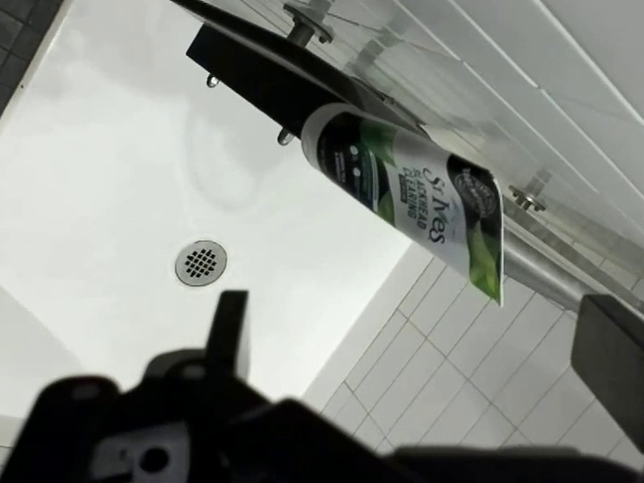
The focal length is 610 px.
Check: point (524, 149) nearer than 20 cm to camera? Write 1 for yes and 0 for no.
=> 0
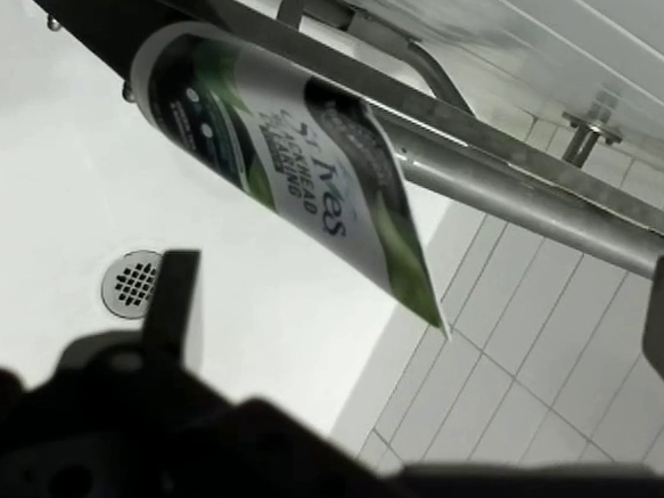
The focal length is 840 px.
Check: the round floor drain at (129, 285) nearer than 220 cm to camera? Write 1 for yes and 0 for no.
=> 1
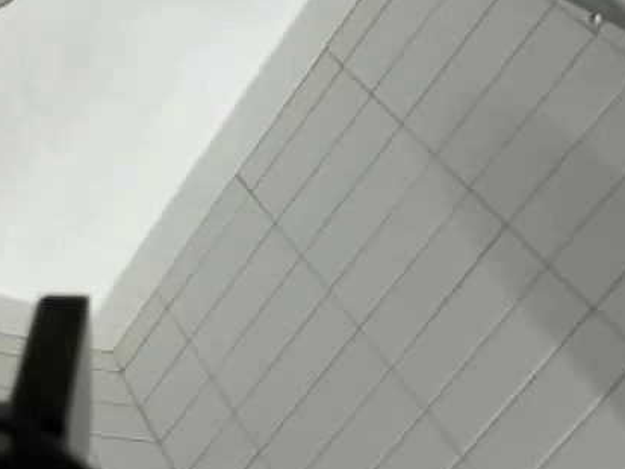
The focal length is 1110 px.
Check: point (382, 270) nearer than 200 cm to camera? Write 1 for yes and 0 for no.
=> 1
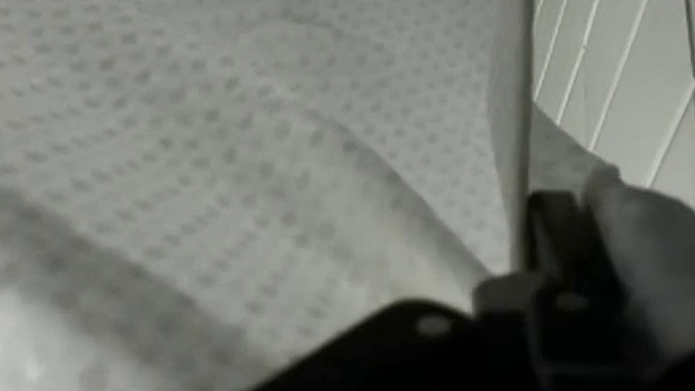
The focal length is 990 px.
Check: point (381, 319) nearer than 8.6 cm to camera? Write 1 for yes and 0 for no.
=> 0
